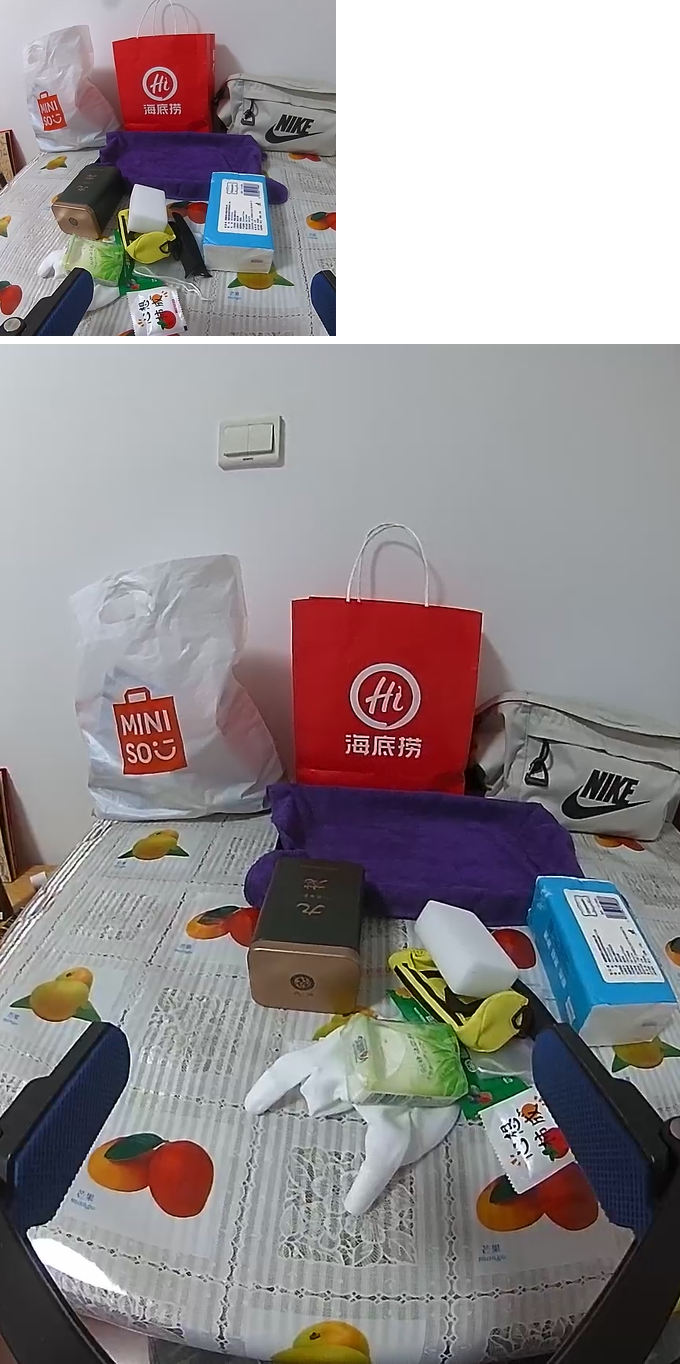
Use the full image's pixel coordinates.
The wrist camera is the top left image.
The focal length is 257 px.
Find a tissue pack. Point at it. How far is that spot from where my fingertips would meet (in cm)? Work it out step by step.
Where the fingertips would meet: pixel (204, 267), depth ≈ 12.9 cm
Tissue pack: pixel (237, 220), depth ≈ 33.4 cm
Ahead = object depth - fingertip depth = 33.4 - 12.9 = 20.5 cm
Right of the fingertips ≈ 4.5 cm
Down from the fingertips ≈ -0.6 cm
Distance = √(ahead² + right² + down²) = √(20.5² + 4.5² + (-0.6)²) = 21.0 cm
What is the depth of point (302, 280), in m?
0.319
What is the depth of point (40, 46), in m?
0.429
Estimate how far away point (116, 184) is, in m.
0.432
